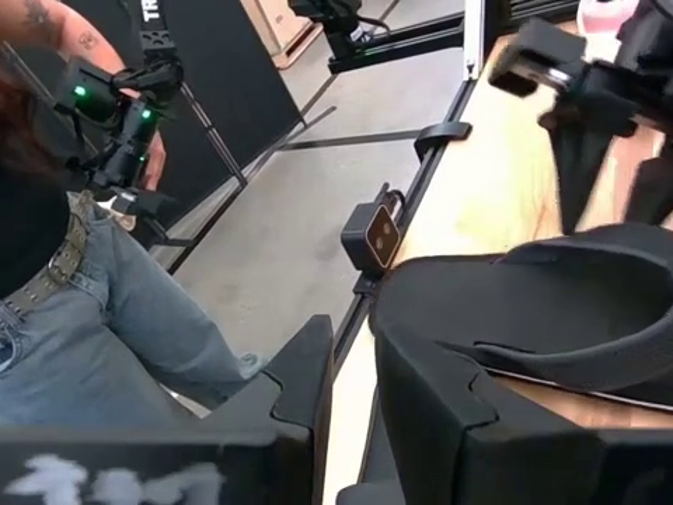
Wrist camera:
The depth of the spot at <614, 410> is 10.2 inches.
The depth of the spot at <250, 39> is 89.7 inches.
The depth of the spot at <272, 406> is 2.4 inches.
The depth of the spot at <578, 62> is 10.2 inches.
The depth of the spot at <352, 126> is 92.5 inches.
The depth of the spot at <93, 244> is 24.8 inches.
